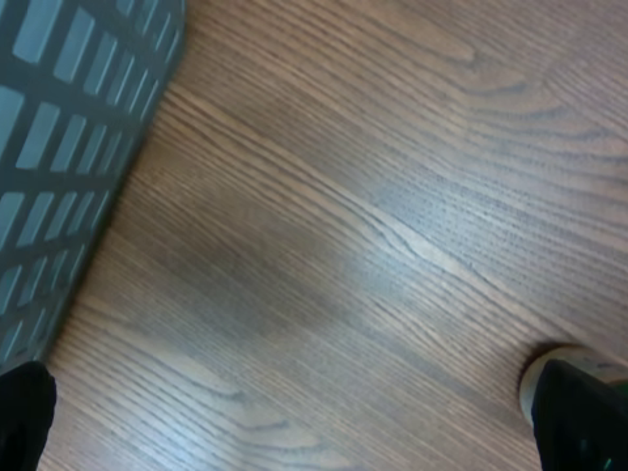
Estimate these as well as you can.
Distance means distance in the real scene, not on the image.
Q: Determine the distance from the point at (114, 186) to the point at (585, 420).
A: 26.2 cm
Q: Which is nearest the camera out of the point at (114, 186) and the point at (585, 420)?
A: the point at (585, 420)
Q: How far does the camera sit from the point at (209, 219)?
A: 29.5 cm
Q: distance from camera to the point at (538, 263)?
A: 29.9 cm
